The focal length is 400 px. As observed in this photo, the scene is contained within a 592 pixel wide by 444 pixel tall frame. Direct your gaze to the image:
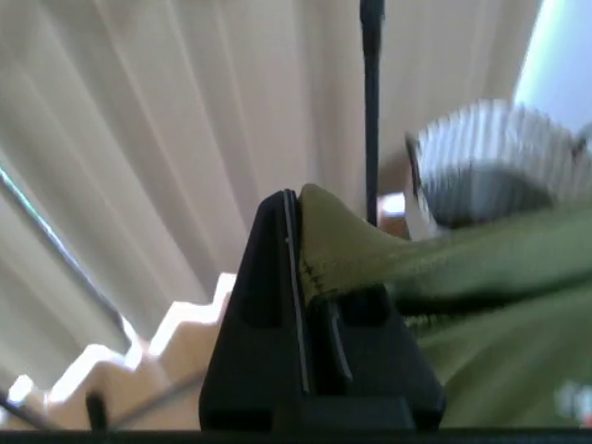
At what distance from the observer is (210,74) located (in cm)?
75.8

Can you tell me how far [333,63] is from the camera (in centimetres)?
87.8

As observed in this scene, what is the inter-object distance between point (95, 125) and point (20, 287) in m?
0.436

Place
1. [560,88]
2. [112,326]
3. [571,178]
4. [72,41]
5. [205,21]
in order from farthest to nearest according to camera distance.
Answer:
1. [560,88]
2. [112,326]
3. [571,178]
4. [205,21]
5. [72,41]

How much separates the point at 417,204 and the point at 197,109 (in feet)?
1.481

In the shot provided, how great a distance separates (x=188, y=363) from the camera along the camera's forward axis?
1075 mm

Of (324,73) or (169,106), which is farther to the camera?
(324,73)

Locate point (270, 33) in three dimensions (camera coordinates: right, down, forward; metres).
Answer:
(-0.050, -0.358, 0.769)

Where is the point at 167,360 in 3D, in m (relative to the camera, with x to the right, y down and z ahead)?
(-0.355, 0.379, 1.086)

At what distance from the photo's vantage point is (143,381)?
105.2cm

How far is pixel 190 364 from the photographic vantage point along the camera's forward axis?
107.2 cm

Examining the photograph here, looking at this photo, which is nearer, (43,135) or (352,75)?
(43,135)

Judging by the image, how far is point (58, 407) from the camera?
39.97 inches

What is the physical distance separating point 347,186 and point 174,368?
2.244 ft

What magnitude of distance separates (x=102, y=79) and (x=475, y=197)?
90.5 centimetres

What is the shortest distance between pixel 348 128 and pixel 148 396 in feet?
2.790

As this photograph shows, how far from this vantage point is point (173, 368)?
3.504 feet

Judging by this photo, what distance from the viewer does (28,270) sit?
817mm

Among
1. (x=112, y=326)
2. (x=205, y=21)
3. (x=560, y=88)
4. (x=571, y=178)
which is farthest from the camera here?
(x=560, y=88)

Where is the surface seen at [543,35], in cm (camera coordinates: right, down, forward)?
(67.7, -51.5, 116.4)

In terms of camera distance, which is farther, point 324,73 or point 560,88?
point 560,88

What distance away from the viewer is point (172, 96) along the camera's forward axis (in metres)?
0.749

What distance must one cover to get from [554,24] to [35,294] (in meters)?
1.476
